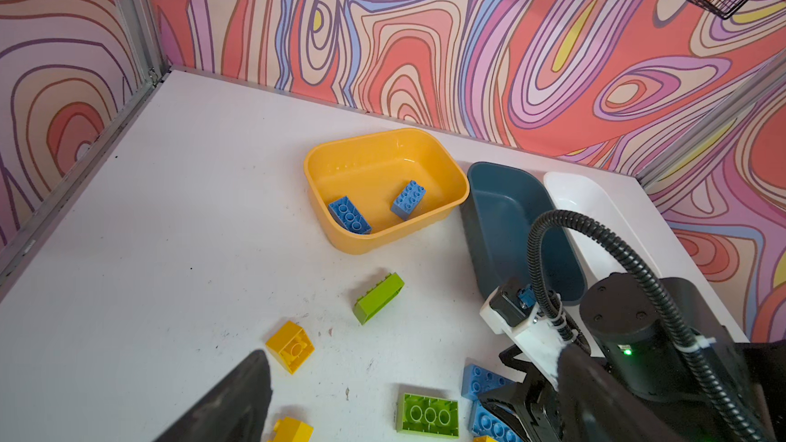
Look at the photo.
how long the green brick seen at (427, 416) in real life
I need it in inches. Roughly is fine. 3 inches
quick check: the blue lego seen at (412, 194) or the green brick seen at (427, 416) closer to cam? the green brick
